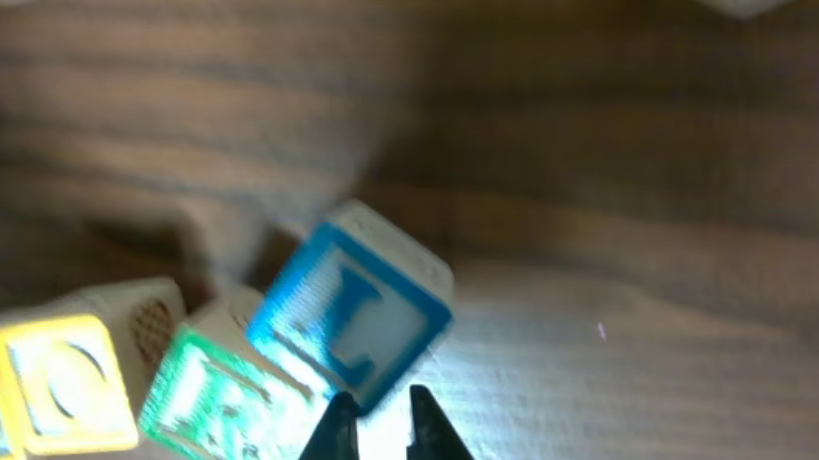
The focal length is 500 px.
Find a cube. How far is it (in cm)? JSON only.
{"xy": [229, 409], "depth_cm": 10.2}
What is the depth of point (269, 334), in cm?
9.6
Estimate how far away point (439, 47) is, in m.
0.110
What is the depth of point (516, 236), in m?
0.115
